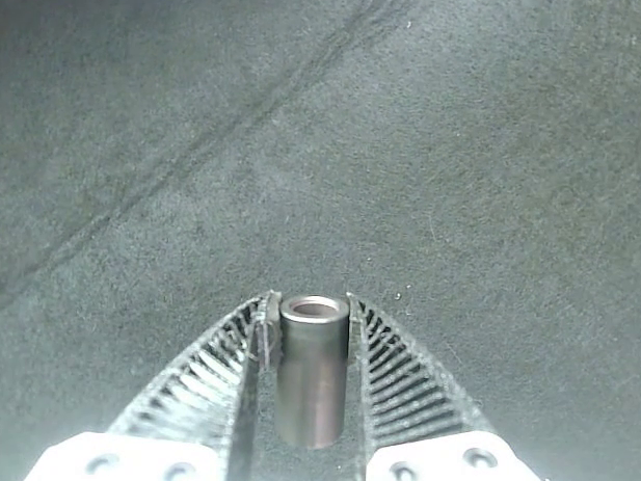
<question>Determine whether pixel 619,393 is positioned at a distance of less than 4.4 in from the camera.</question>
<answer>no</answer>
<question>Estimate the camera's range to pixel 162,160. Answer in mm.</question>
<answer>The depth is 226 mm.</answer>
